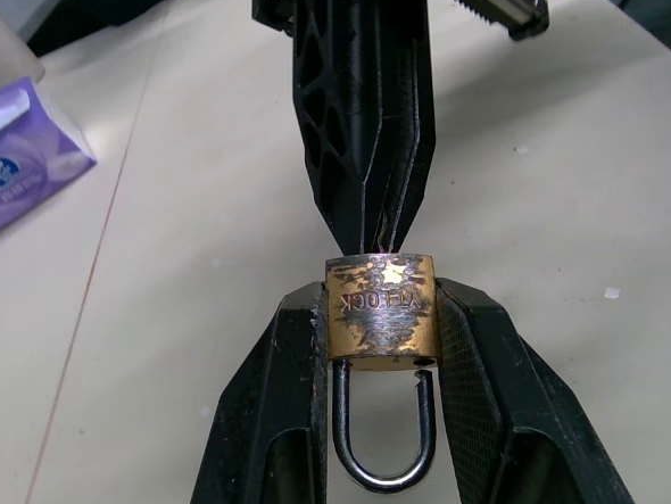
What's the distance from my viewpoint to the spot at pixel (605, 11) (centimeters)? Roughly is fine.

~28 cm.

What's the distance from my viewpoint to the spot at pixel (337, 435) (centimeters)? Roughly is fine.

~9 cm.

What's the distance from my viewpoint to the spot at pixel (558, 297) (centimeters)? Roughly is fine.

~18 cm.

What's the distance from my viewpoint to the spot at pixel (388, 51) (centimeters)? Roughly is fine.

~10 cm.

